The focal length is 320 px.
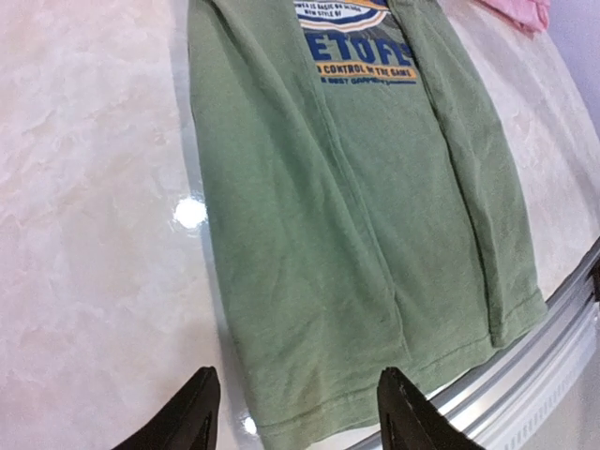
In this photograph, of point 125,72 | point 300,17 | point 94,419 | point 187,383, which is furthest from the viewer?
point 300,17

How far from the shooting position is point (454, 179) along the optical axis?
23.7 centimetres

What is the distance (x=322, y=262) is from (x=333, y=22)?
0.200 meters

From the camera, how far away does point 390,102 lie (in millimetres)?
231

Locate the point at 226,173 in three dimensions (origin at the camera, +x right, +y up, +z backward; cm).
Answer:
(-3.9, 2.6, -17.2)

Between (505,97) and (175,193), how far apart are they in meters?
0.361

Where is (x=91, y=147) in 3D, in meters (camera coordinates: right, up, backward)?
(-0.124, 0.044, -0.161)

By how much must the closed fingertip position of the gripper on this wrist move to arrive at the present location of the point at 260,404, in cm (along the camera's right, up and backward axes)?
(-2.0, -4.5, -5.6)

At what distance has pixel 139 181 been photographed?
0.168 m

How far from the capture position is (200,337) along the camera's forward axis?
162 mm

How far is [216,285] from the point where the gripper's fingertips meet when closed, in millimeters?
92

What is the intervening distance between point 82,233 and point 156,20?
16.2cm

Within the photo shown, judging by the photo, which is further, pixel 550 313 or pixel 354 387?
pixel 550 313

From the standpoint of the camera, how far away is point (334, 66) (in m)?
0.221

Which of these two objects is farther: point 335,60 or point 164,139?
point 335,60

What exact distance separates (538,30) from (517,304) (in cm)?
46.2

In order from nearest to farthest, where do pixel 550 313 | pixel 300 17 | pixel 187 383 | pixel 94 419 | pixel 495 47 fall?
pixel 187 383, pixel 94 419, pixel 300 17, pixel 550 313, pixel 495 47

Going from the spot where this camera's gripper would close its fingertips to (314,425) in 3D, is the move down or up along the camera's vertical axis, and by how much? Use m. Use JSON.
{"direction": "down", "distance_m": 0.064}

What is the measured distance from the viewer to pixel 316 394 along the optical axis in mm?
164

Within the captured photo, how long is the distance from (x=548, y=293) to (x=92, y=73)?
17.86 inches

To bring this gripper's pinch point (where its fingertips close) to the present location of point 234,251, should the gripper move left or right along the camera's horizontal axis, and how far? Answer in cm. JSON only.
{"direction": "left", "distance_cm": 3.4}

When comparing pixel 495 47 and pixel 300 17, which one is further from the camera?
pixel 495 47

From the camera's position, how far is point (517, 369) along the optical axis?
0.756 ft

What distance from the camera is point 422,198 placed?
0.732ft

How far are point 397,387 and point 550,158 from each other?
393 millimetres

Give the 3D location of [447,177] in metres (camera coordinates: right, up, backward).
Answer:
(0.120, 0.034, -0.235)

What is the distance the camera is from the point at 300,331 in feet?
0.562
